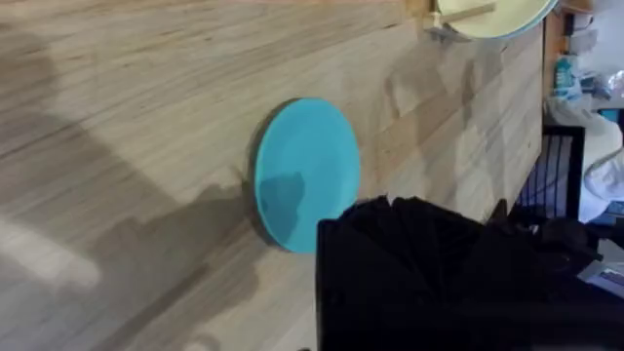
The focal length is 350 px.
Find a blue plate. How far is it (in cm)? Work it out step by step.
Position in the image: (306, 176)
Edge pixels: (307, 98), (307, 252)
Size in the image = 252 - 98 = 154 px
True size ≈ 11.5 cm
Distance = focal length · true size / size in the image = 350 · 11.5 / 154 = 26.1 cm
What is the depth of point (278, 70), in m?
0.242
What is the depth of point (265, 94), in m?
0.236
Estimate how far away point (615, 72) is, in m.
1.953
